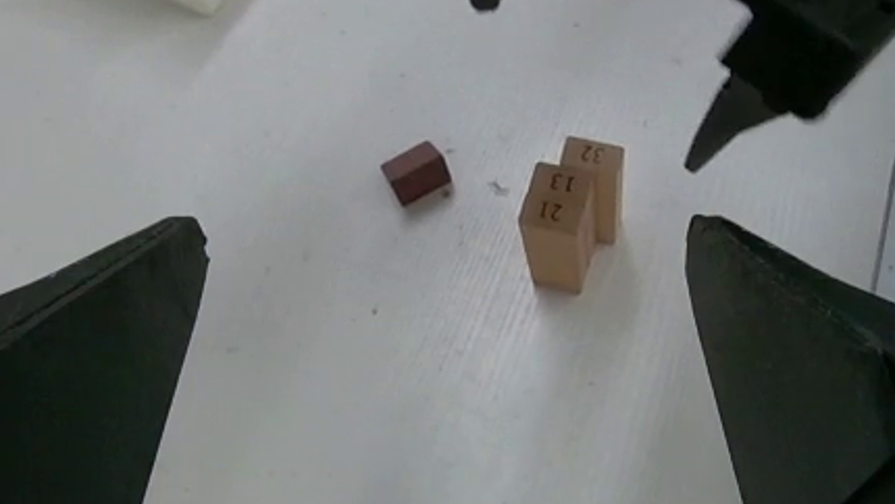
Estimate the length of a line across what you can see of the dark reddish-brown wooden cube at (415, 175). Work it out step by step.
Physical span ≈ 2.9 cm
Edge pixels: (392, 188), (444, 161)
Span in pixels = √((444 − 392)² + (188 − 161)²) = 59 px
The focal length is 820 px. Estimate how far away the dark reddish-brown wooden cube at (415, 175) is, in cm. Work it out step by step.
Distance from the camera = focal length × physical span ÷ span in pixels = 820 × 2.9 ÷ 59 = 40.3 cm
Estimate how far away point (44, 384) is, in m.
0.098
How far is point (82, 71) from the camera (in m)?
0.498
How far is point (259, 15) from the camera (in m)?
0.500
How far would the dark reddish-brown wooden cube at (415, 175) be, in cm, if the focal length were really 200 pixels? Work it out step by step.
Distance from the camera = focal length × physical span ÷ span in pixels = 200 × 2.9 ÷ 59 = 9.8 cm
